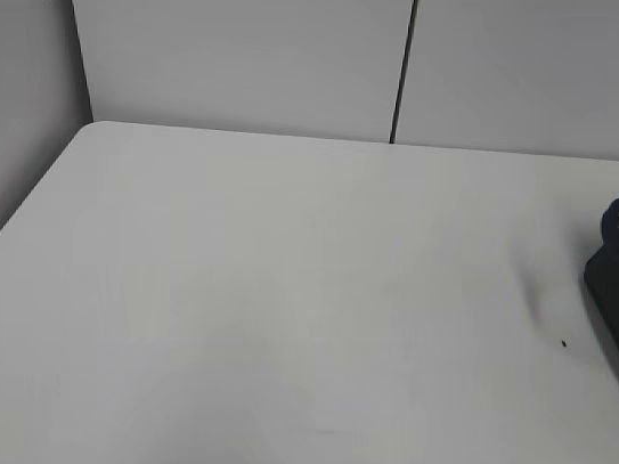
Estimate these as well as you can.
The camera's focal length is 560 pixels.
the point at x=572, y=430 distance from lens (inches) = 16
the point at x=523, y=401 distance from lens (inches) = 17
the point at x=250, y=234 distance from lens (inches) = 22
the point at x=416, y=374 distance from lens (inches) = 18
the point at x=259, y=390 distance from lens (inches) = 17
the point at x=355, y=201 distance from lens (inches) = 24
